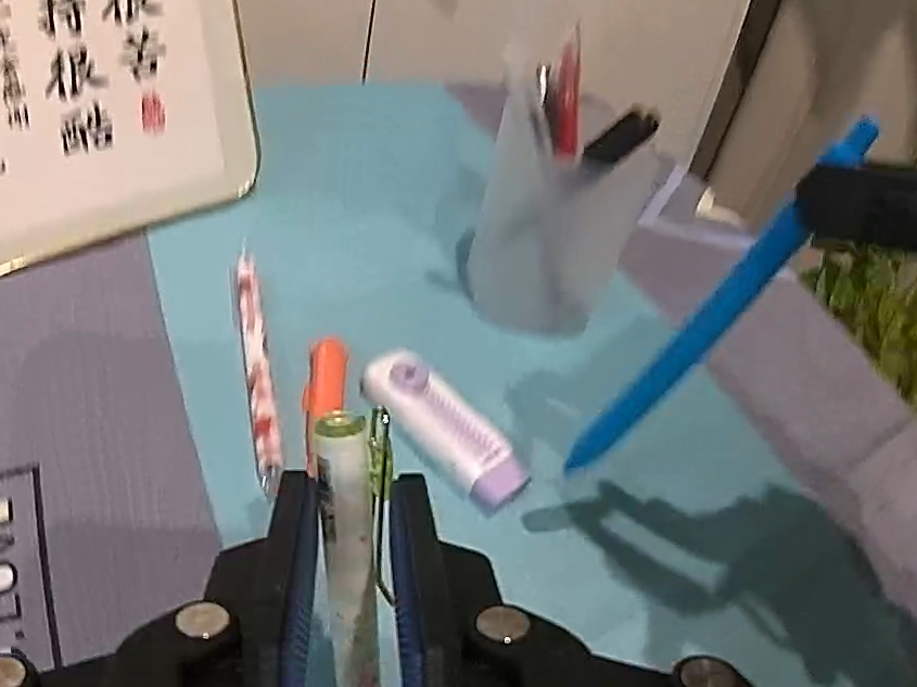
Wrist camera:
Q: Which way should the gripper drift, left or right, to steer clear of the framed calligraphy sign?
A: Right
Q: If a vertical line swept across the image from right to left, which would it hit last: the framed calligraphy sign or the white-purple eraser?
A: The framed calligraphy sign
